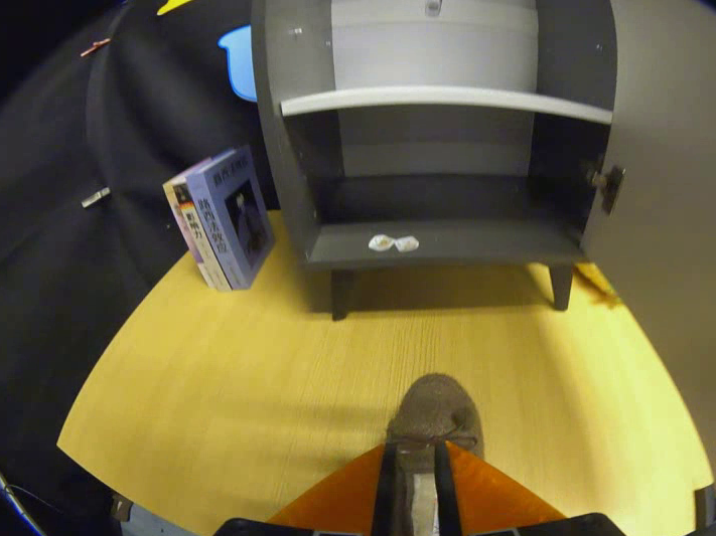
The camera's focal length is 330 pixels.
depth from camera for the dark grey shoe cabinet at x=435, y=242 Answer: 37.6cm
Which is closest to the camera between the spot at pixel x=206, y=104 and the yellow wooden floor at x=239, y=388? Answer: the yellow wooden floor at x=239, y=388
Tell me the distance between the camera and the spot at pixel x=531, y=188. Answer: 48.8cm
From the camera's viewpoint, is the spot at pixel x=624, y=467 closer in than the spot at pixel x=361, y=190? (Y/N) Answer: Y
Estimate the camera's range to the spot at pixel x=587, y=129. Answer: 29.2cm
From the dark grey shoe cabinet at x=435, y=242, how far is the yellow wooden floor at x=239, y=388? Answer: 32.3cm
